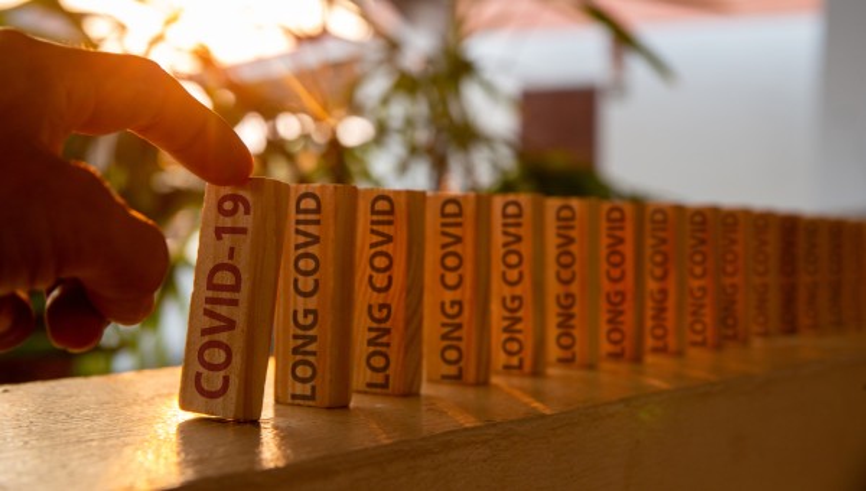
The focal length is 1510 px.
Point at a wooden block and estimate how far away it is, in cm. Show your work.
Location: (234, 299)
Edge pixels: (217, 415), (254, 178)
Size in the image = sqrt((254 - 217)**2 + (415 - 178)**2) = 240 px
True size ~ 7.5 cm
Depth = focal length * true size / size in the image = 1510 * 7.5 / 240 = 47.2 cm
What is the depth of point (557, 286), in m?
0.613
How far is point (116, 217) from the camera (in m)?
0.419
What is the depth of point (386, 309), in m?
0.535
